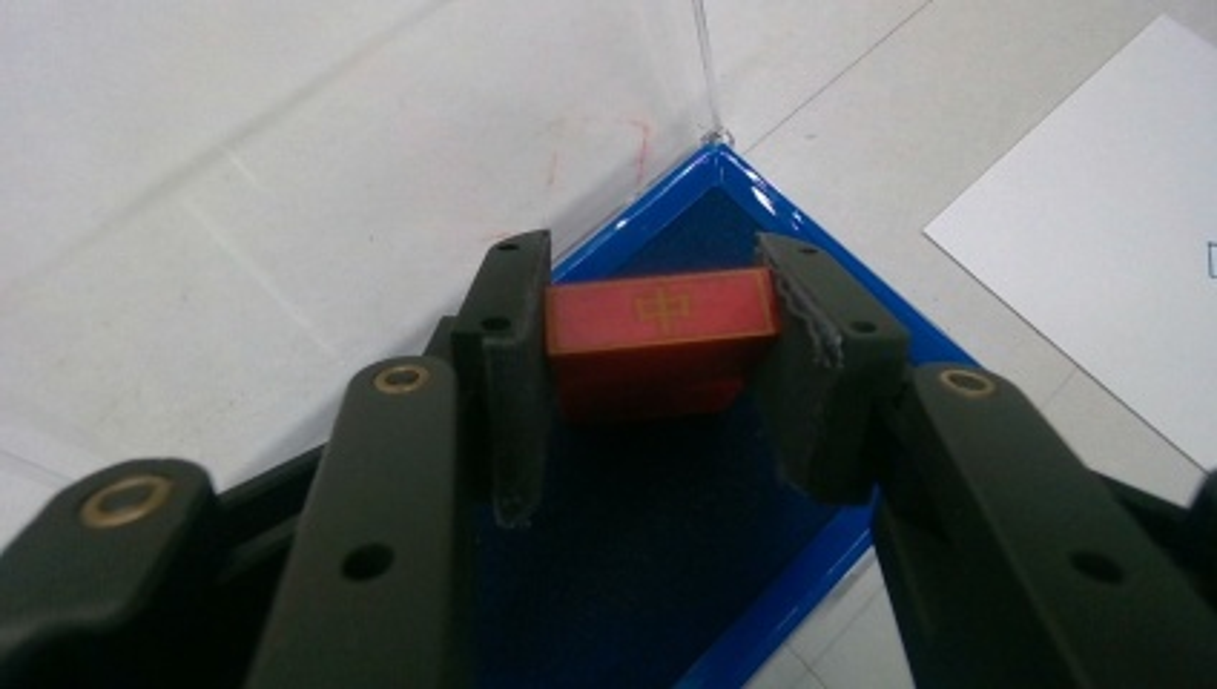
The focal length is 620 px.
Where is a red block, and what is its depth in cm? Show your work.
Location: (655, 340)
Opposite edges: (552, 356), (772, 336)
Apparent size = sqrt((772 - 552)^2 + (356 - 336)^2) = 221 px
Actual size ≈ 3.4 cm
Distance = focal length * actual size / apparent size = 620 * 3.4 / 221 = 9.5 cm
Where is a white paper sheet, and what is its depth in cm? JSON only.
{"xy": [1080, 228], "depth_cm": 15.1}
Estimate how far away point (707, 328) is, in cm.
9.6
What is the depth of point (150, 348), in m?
0.145
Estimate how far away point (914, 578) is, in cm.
7.3
